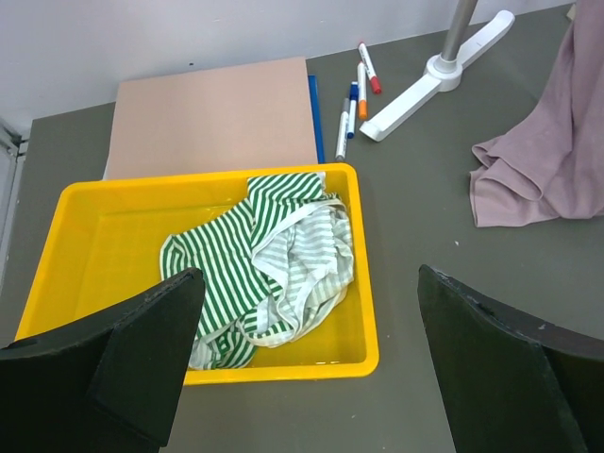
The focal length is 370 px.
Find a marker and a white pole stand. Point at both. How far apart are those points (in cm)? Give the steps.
Marker: pixel (372, 75), depth ≈ 60.7 cm
White pole stand: pixel (441, 75), depth ≈ 57.0 cm
Offset across the image ≈ 10.2 cm
Depth offset = 60.7 - 57.0 = 3.7 cm
Straight-line distance = √(offset across the image² + depth offset²) = √(10.2² + 3.7²) = 10.9 cm
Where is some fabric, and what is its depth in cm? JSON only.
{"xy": [540, 174], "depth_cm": 46.0}
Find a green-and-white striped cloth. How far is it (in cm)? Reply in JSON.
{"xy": [274, 259], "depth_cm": 41.6}
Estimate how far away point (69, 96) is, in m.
0.609
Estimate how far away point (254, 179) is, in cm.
44.5
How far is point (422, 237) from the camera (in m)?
0.469
